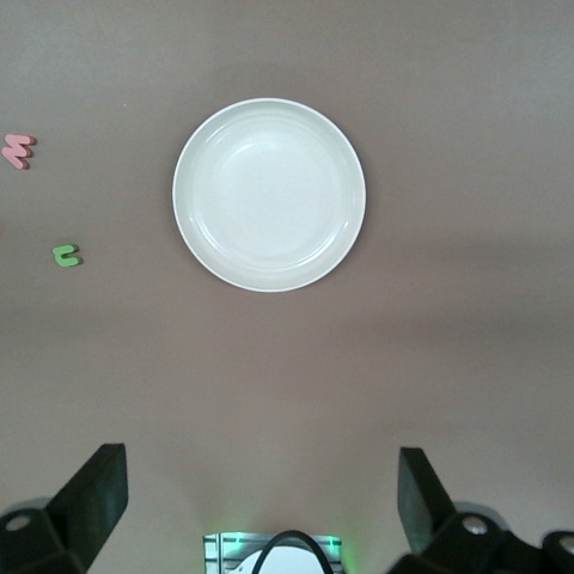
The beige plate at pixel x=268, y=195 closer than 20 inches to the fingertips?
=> yes
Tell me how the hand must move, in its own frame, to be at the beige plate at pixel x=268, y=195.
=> 0.7 inches left, then 4.7 inches up, then 13.7 inches forward
